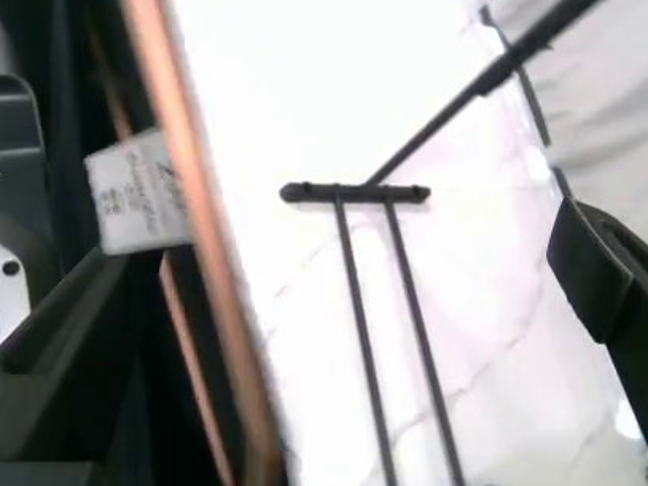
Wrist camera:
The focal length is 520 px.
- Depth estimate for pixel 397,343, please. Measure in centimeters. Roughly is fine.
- Estimated at 118 centimeters.
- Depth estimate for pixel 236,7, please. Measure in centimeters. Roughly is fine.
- Estimated at 130 centimeters.
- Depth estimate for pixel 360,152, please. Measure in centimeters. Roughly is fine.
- Estimated at 132 centimeters.
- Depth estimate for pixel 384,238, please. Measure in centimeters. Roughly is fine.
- Estimated at 126 centimeters.
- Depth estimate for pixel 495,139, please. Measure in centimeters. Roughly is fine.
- Estimated at 156 centimeters.
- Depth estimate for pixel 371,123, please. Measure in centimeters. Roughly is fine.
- Estimated at 137 centimeters.
